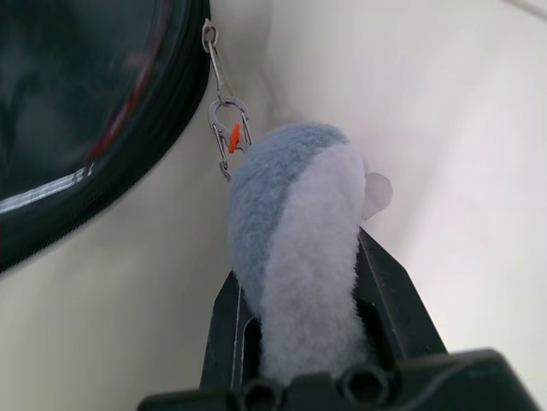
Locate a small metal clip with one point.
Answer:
[229, 137]

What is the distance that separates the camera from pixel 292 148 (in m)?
0.068

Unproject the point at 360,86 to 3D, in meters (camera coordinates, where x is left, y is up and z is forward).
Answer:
(-0.040, 0.052, 0.147)

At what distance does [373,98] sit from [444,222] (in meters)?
0.061

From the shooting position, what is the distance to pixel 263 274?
62 mm

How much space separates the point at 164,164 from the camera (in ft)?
0.431

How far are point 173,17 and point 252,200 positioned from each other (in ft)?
0.329

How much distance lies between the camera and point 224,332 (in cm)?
6.2

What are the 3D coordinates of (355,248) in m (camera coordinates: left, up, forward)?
(-0.017, -0.009, 0.068)

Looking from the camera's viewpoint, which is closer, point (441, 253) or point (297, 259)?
point (297, 259)

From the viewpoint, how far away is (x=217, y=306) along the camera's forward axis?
0.066 m

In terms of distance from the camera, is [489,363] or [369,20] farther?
[369,20]

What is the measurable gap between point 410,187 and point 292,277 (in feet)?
0.322

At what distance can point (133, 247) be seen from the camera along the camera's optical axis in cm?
12.8

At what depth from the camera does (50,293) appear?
0.126 metres

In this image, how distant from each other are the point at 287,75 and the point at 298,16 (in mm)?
29

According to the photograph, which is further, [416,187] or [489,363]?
[416,187]

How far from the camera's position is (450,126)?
0.147 metres

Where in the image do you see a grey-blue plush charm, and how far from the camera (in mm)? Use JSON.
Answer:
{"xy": [294, 249], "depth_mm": 61}
